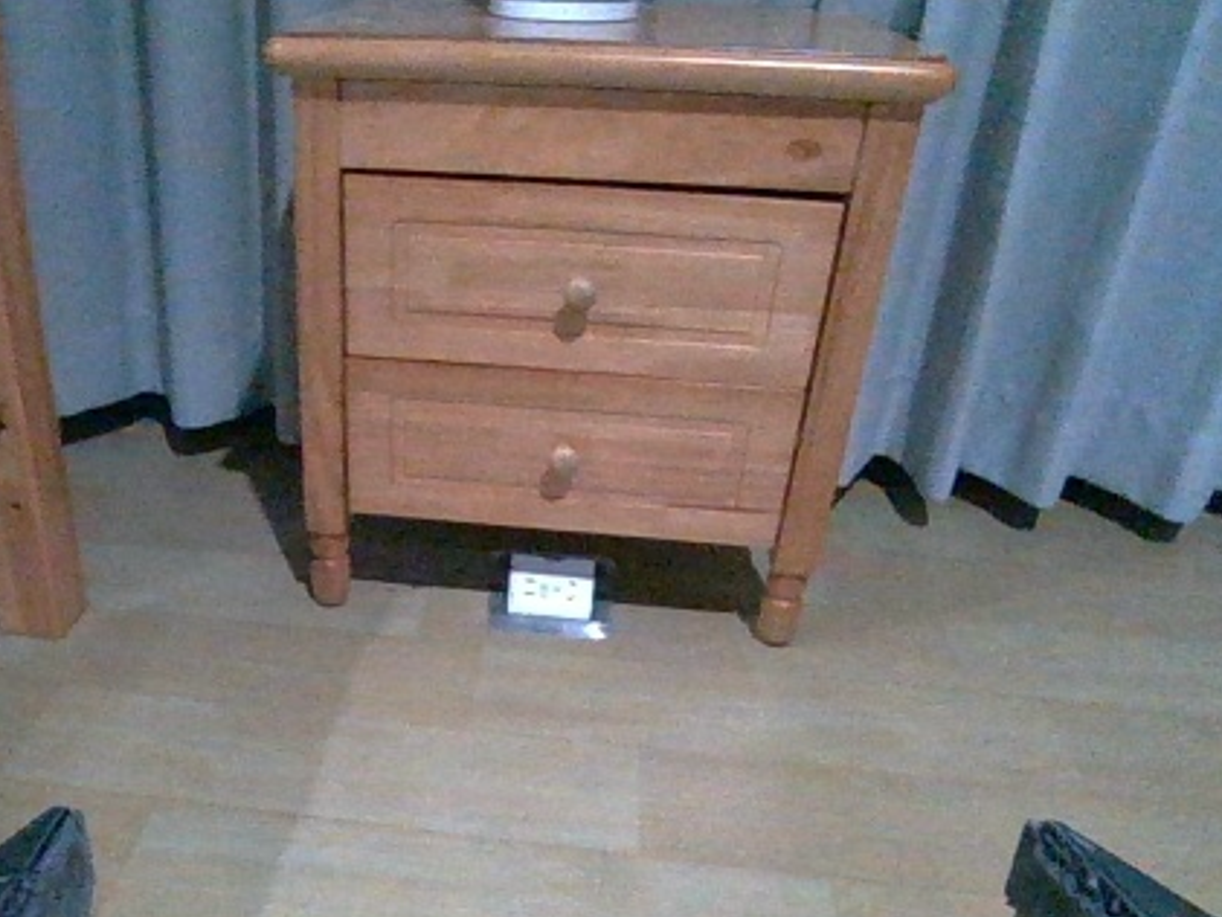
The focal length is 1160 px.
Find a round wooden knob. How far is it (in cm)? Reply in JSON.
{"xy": [564, 462], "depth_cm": 94.6}
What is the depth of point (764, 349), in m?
0.882
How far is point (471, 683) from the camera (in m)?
1.024
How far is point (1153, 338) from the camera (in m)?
1.108
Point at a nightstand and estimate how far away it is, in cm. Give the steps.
Pixel: (596, 245)
Edges: (299, 283), (869, 335)
Apparent size = sqrt((869 - 299)^2 + (335 - 283)^2) = 572 px
Real size: about 43.3 cm
Distance from the camera = focal length * real size / apparent size = 1160 * 43.3 / 572 = 87.8 cm
